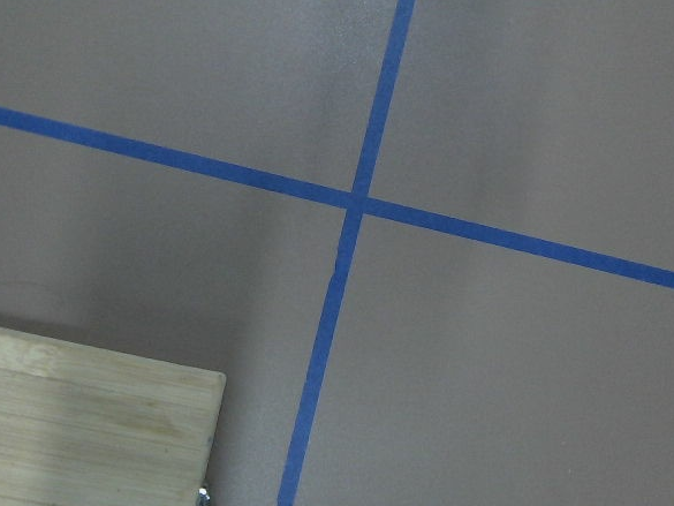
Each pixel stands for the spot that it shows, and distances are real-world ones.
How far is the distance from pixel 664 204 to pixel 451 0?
18.3cm

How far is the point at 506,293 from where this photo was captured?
0.324 meters

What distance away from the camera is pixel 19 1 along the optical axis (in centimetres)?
30.7

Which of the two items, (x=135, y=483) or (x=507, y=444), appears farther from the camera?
(x=507, y=444)

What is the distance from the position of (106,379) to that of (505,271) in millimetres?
238

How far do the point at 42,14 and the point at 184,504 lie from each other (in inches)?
11.44

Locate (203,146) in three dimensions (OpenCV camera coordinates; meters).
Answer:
(-0.079, -0.062, 0.313)

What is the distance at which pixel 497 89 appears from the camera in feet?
1.064

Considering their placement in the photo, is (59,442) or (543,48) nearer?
(59,442)

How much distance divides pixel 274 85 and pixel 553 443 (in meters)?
0.275

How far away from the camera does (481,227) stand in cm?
32.4

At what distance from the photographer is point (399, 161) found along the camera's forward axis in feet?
1.051

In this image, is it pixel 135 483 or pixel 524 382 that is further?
pixel 524 382

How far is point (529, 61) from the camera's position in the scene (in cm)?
32.6

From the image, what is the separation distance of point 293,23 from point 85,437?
26.3cm

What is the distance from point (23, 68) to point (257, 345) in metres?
0.210

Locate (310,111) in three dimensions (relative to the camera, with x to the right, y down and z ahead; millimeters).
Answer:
(-16, -84, 317)

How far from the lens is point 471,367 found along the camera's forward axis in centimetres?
32.3

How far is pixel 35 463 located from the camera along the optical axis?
0.942 ft

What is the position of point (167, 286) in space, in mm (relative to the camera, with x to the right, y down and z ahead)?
(-99, 20, 311)

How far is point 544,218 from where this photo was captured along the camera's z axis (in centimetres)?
32.6
